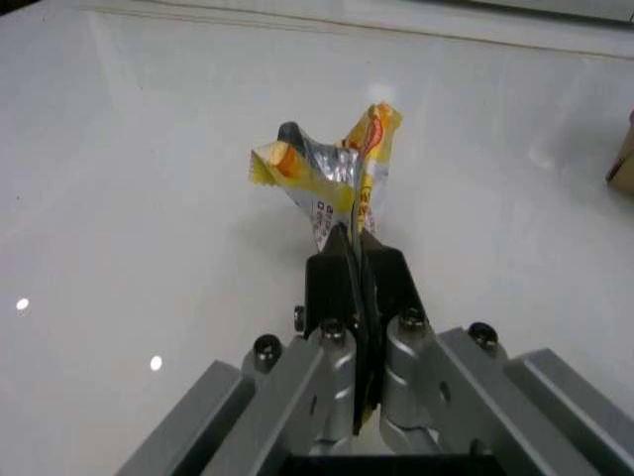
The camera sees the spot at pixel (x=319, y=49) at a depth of 27 cm.
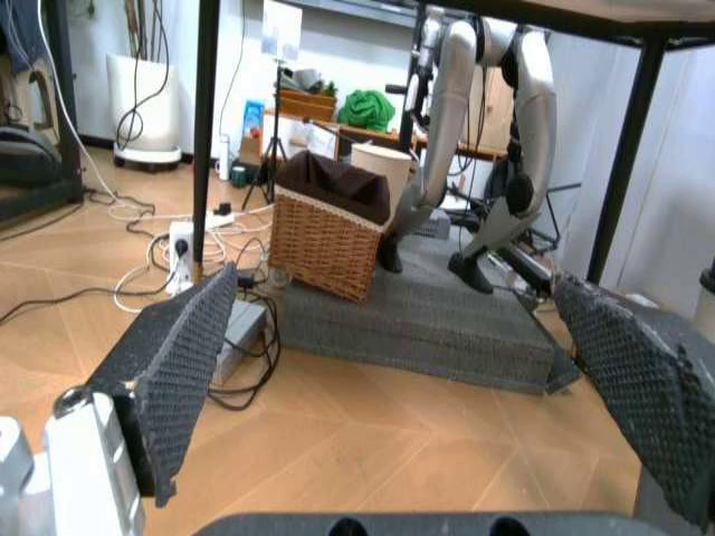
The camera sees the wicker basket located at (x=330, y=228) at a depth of 99 cm.
